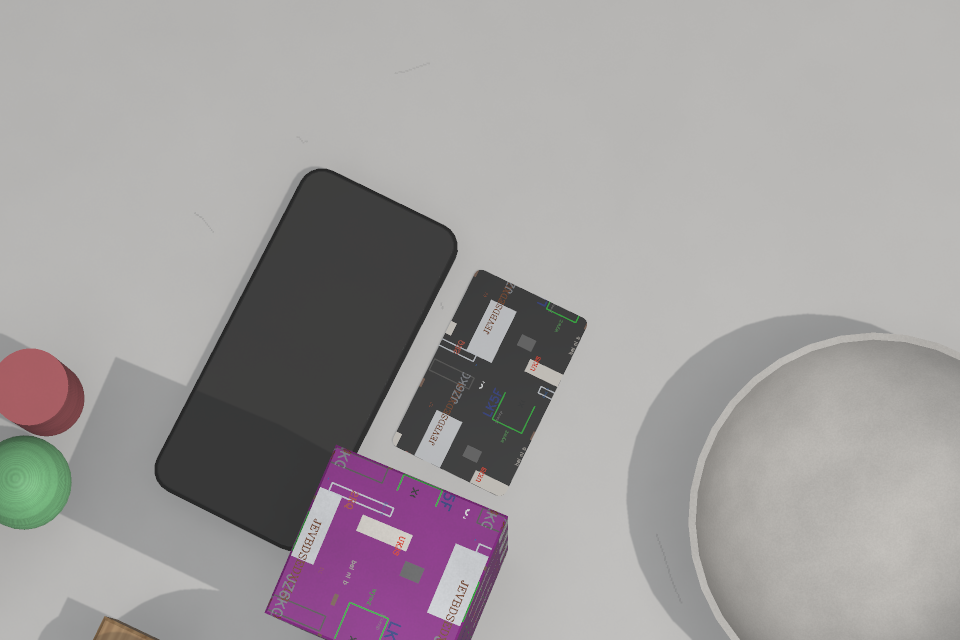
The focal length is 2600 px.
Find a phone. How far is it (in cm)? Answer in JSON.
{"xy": [305, 354], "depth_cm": 112.0}
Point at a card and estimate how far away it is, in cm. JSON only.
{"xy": [490, 382], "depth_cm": 112.5}
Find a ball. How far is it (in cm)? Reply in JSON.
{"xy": [32, 482], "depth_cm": 108.2}
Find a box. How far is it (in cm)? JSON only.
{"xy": [389, 558], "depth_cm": 92.6}
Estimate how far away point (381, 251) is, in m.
1.127
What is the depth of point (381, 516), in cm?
92.8
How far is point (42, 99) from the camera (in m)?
1.147
